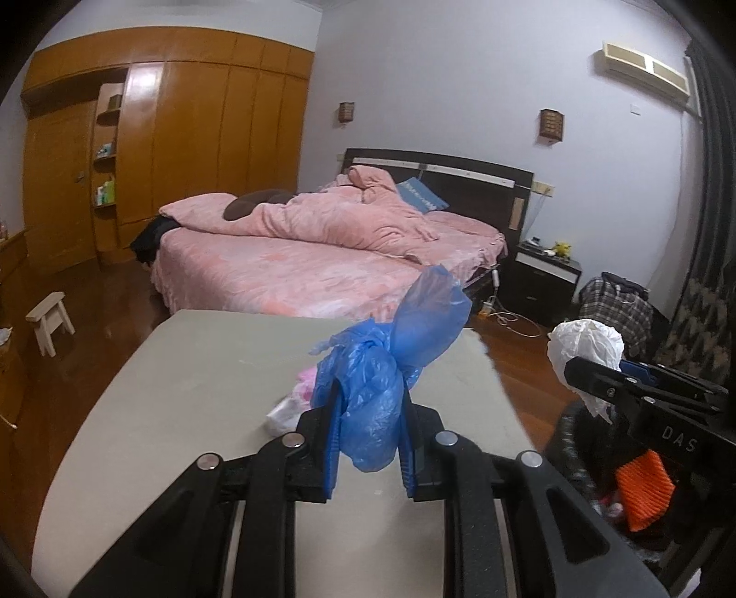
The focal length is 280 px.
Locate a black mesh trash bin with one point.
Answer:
(571, 456)

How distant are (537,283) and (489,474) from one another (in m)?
1.960

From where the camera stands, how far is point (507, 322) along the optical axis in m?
1.678

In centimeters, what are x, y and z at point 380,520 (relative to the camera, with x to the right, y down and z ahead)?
(1.0, 18.2, 20.1)

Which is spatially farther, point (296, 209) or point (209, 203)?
point (209, 203)

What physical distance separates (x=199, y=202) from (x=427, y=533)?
5.922 ft

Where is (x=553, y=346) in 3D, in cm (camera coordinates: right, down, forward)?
(12.1, 2.1, 15.5)

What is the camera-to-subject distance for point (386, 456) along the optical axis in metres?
0.102

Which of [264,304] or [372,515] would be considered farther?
[264,304]

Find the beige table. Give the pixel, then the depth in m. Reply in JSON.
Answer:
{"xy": [207, 368], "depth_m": 0.342}

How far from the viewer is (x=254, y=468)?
2.43 inches

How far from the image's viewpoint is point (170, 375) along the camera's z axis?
315 mm

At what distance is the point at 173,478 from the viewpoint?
0.626 ft

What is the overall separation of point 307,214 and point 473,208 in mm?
1544

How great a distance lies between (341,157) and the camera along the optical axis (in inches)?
111.00

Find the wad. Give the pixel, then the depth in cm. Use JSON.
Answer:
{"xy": [584, 350], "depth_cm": 13.6}

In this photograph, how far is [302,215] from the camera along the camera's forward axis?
108.7 cm

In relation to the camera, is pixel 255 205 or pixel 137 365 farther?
pixel 255 205

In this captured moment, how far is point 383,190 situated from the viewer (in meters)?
1.481

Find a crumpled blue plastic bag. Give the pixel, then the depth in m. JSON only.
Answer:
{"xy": [382, 368], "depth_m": 0.111}

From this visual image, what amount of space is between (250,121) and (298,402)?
3.391 metres
